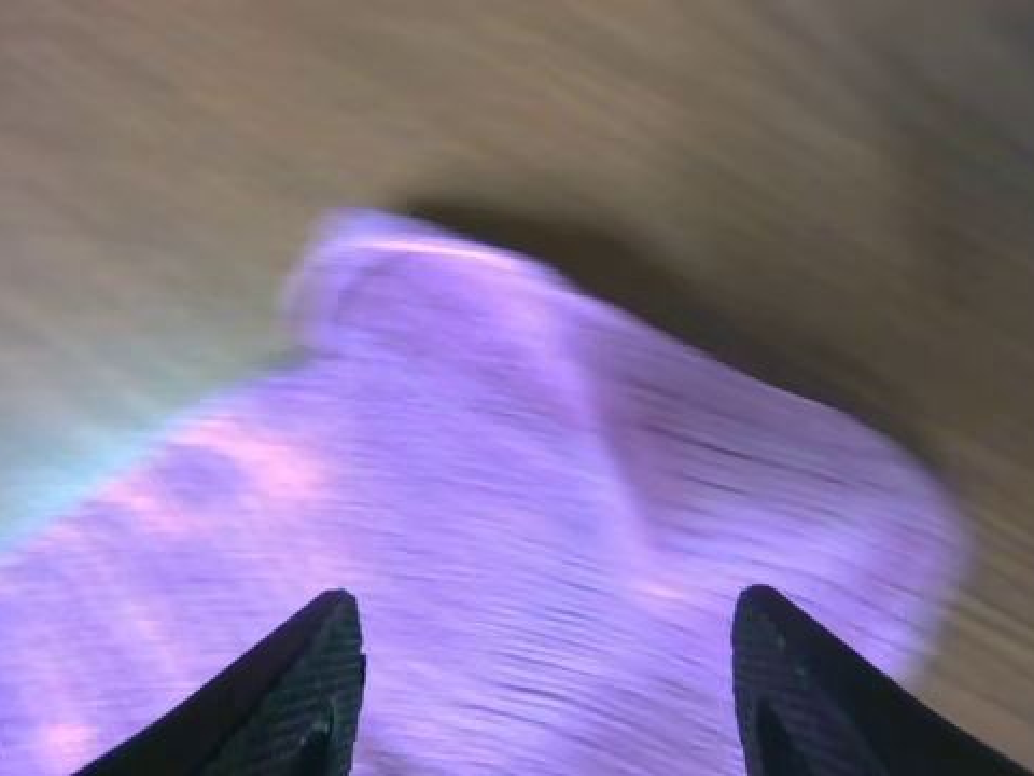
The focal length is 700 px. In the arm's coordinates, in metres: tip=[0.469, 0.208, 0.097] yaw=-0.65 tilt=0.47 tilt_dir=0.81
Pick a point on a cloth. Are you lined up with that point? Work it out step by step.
Cloth: pixel (509, 466)
Spot straight below the gripper: (521, 522)
Gap right in the image ≈ -0.004 m
Gap up in the image ≈ 0.016 m
Image right, in the arm's axes = (cos(yaw), sin(yaw)) = (cos(-0.65), sin(-0.65)) = (0.796, -0.605)
Image up, in the arm's axes = (-sin(yaw), cos(yaw)) = (0.605, 0.796)
Move = gap right × image right + gap up × image up = -0.004 × (0.796, -0.605) + 0.016 × (0.605, 0.796) = (0.006, 0.015) m
Goal = tip + move = (0.469, 0.208) + (0.006, 0.015) = (0.475, 0.223) m
Length of the move = √(0.006² + 0.015²) = 0.016 m
Lined up (within 0.02 m)? 0.016 < 0.02, so yes
